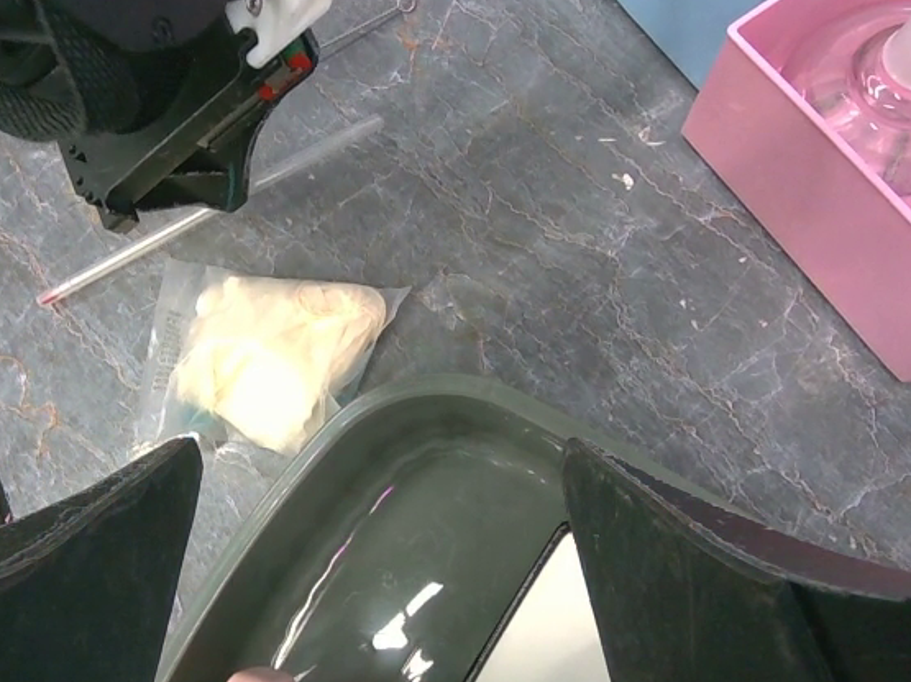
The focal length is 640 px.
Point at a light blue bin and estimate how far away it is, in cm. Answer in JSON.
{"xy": [683, 12], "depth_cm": 27.6}
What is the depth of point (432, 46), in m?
0.333
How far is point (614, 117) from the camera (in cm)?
30.9
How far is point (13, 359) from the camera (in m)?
0.344
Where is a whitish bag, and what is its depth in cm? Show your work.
Pixel: (253, 359)
Edge pixels: (148, 352), (359, 378)
Span in pixels = √((359 − 148)² + (378 − 352)²) = 213 px
True span ≈ 10.4 cm
Distance from the camera = focal length × true span / span in pixels = 640 × 10.4 / 213 = 31.2 cm
